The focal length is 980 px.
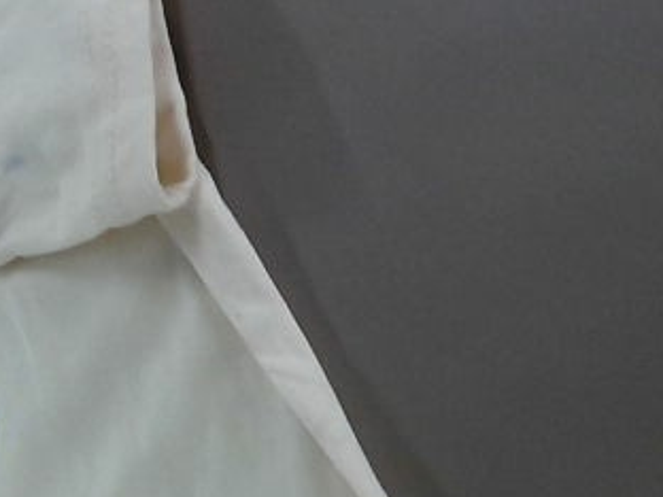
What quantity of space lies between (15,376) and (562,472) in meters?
0.151

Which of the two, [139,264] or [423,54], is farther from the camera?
[139,264]

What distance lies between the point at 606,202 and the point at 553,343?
35 millimetres

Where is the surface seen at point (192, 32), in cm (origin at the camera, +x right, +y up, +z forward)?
(-3.8, 6.0, 26.8)

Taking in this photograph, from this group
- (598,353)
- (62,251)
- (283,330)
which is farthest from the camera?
(62,251)

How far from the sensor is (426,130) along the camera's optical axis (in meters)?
0.246

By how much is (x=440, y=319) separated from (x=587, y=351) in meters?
0.035

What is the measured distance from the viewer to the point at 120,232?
27.0cm

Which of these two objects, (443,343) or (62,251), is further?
(62,251)

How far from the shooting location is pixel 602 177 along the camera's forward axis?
232 millimetres

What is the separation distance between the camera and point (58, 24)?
25.8cm

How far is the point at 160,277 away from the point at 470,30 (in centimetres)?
10.5

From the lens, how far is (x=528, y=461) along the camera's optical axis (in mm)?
235

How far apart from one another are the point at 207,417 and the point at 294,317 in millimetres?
35

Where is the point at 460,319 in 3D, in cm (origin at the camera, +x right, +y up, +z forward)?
(3.1, -1.7, 24.2)

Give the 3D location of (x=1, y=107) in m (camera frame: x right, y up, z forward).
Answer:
(-0.090, 0.039, 0.267)

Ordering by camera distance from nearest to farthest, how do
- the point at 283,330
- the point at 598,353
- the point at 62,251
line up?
the point at 598,353 → the point at 283,330 → the point at 62,251

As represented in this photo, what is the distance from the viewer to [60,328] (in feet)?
0.907

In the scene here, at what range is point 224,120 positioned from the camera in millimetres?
263

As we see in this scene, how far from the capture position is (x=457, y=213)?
0.242 metres

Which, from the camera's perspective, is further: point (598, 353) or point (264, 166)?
point (264, 166)

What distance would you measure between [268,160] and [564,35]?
0.082 metres

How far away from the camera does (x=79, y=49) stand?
255 millimetres
